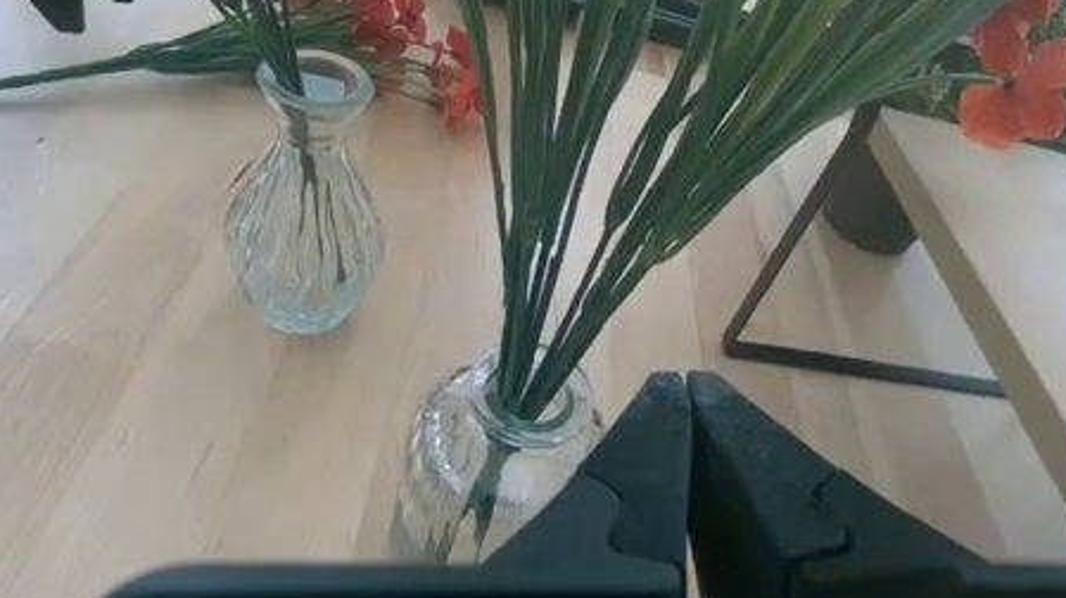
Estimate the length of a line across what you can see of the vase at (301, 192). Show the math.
Actual span ≈ 5.6 cm
Edges: (231, 198), (365, 188)
Span in the image = √((365 - 231)² + (198 - 188)²) = 134 px
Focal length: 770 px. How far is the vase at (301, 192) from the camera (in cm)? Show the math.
Distance from the camera = focal length × actual span / span in the image = 770 × 5.6 / 134 = 32.2 cm
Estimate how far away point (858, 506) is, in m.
0.069
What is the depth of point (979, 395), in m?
0.427
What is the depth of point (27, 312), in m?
0.294
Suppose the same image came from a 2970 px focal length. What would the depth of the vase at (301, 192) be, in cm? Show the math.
Distance from the camera = focal length × actual span / span in the image = 2970 × 5.6 / 134 = 124.1 cm
